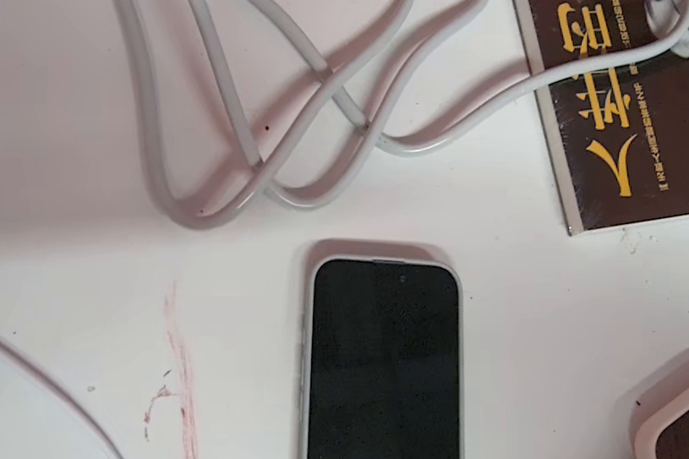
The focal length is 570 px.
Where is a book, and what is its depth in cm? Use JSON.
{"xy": [646, 155], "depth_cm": 30.4}
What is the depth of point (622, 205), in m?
0.29
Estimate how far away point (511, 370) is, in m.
0.28
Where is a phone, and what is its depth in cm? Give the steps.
Pixel: (381, 370)
Edges: (301, 446), (460, 449)
Size in pixels = √((460 - 301)² + (449 - 446)²) = 159 px
True size ≈ 7.1 cm
Depth = focal length · true size / size in pixels = 570 · 7.1 / 159 = 25.5 cm
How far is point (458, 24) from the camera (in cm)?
30.2
